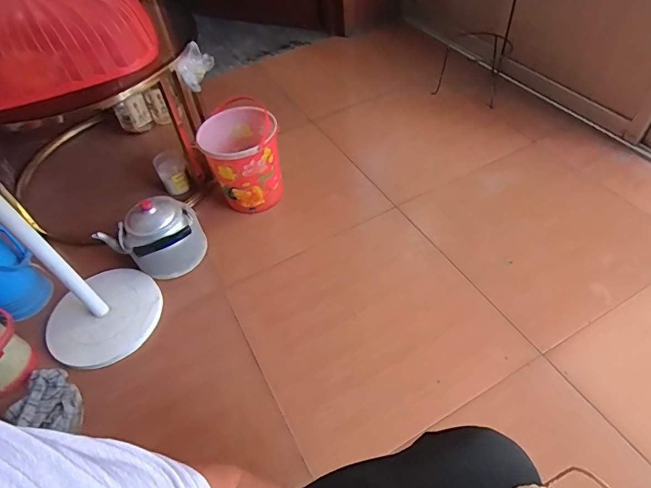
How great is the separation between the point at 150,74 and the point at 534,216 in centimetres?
116.3

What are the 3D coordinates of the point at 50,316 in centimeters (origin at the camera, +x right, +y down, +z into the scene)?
(-72.2, 18.9, 110.9)

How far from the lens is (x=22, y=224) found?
0.852 metres

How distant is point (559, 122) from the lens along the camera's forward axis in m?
1.553

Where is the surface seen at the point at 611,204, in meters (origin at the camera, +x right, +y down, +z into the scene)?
(0.894, -0.123, 1.320)

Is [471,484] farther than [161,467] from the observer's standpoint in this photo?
Yes

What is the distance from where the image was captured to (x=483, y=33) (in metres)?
1.744

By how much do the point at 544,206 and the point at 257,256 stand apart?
91.2 centimetres

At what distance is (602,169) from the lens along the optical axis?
1.414 m

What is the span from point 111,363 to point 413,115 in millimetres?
1389

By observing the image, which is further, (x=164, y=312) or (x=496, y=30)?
(x=496, y=30)

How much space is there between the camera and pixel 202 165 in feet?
4.464

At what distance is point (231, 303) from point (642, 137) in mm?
1408

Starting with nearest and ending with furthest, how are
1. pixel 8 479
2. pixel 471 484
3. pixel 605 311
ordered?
pixel 8 479 → pixel 471 484 → pixel 605 311

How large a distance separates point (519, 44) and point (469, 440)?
5.346ft

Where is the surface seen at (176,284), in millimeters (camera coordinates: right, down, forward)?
(-419, 113, 1193)

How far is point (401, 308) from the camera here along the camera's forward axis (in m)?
1.100

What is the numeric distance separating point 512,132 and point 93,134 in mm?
1553

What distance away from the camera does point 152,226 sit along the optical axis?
1.107 metres

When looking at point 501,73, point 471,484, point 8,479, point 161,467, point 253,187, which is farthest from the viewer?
point 501,73

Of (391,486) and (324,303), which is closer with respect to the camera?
(391,486)

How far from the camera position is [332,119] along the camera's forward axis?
1763 mm

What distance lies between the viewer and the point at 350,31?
7.442 feet
